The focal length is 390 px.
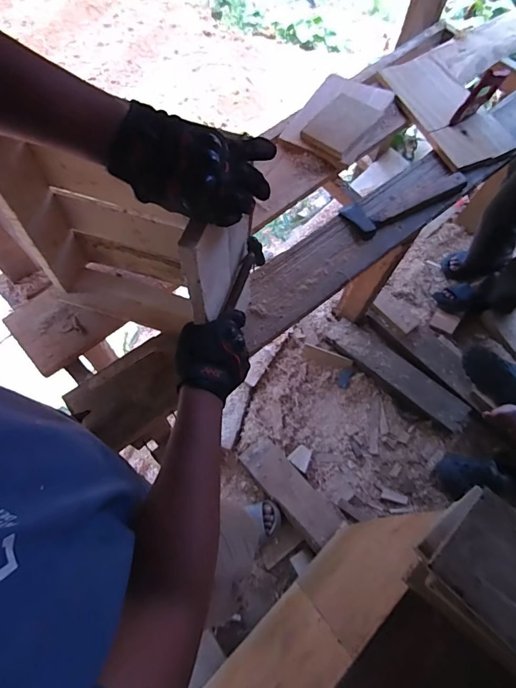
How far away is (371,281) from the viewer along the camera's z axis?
1.366m

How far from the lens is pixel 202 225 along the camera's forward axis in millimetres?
412

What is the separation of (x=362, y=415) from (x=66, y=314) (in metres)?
1.079

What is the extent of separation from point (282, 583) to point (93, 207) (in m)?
1.162

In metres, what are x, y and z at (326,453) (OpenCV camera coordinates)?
(0.247, 0.394, 1.415)

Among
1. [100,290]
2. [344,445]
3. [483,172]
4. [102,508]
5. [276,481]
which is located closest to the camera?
[102,508]

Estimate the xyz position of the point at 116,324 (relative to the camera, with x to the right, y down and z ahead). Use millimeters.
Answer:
(-305, -41, 849)

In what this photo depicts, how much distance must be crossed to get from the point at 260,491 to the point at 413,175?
105.7 cm

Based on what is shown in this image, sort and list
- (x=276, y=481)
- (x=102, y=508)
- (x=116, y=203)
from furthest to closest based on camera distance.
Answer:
(x=276, y=481) → (x=116, y=203) → (x=102, y=508)

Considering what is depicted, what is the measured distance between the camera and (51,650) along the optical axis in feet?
0.789

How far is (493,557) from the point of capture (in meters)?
0.346

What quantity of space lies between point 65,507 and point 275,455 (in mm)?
1052

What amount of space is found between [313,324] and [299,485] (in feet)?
2.024

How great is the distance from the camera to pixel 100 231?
76.0 centimetres

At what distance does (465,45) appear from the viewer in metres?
1.253

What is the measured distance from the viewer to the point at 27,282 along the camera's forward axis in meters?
0.886

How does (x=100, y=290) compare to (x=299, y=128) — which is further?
(x=299, y=128)

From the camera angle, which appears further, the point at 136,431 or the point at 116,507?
the point at 136,431

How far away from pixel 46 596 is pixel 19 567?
0.028 m

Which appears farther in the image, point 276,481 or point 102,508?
point 276,481

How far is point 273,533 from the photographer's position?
4.113 ft

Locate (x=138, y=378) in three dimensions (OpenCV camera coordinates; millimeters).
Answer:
(-233, 67, 770)

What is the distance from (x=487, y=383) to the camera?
4.503 ft
